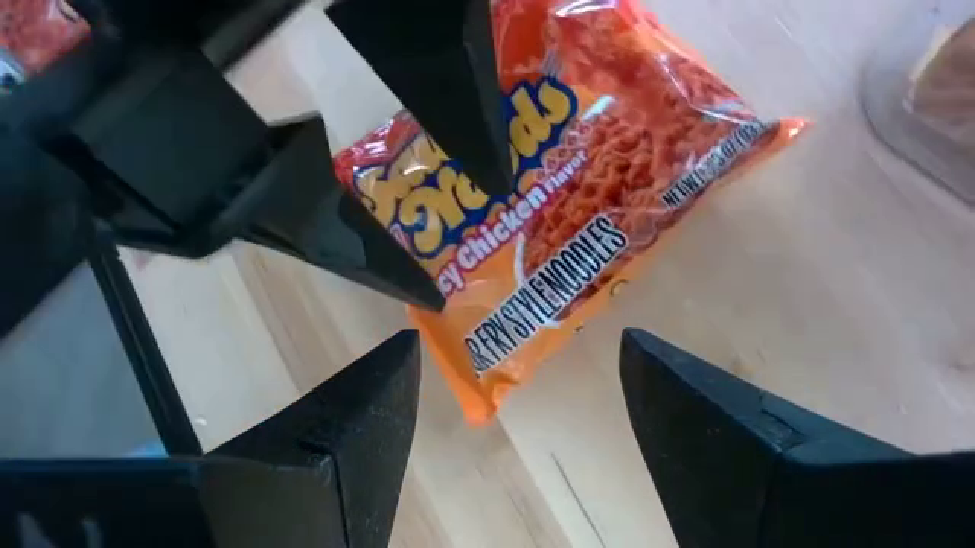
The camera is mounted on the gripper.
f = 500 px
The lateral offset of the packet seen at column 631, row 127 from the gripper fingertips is 3.5cm to the right.
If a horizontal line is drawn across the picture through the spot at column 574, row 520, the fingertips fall above it.
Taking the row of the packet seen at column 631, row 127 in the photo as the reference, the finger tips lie below it.
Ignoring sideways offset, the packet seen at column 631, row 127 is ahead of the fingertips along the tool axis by 6.5cm.
